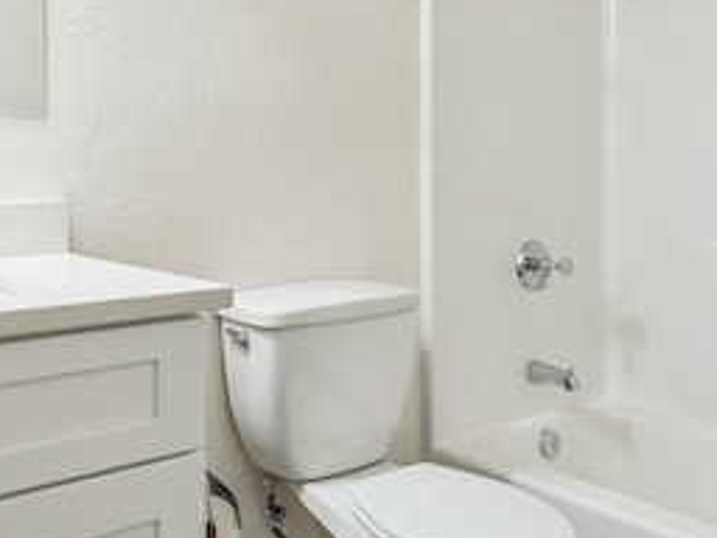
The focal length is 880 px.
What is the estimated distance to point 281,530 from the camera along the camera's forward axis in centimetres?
202

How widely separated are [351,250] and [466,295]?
39cm

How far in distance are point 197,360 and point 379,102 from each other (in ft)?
3.52

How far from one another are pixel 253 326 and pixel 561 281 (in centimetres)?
117

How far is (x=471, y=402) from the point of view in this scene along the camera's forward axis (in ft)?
7.81

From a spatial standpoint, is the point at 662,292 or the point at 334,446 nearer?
the point at 334,446

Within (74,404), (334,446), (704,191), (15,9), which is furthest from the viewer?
(704,191)

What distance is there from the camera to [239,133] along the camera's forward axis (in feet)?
6.14

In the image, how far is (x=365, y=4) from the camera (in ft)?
6.83

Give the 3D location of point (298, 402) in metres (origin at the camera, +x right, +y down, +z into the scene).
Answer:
(-0.13, 0.26, 1.77)

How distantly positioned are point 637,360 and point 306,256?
116cm

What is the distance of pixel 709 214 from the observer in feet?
8.33

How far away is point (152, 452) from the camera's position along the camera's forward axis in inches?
47.8

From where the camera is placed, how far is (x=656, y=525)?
1.91 metres

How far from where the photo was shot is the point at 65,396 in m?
1.12

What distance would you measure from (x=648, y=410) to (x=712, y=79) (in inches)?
36.8

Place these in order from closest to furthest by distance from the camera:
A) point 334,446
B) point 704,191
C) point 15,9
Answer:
point 15,9 → point 334,446 → point 704,191

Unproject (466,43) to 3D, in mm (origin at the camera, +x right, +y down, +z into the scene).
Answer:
(272, -586, 2282)

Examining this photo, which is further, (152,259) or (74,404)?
(152,259)

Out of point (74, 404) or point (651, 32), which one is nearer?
point (74, 404)

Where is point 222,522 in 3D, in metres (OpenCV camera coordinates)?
(-0.29, 0.52, 1.88)

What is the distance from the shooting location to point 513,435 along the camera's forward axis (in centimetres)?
241

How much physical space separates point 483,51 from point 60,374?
1.58 meters
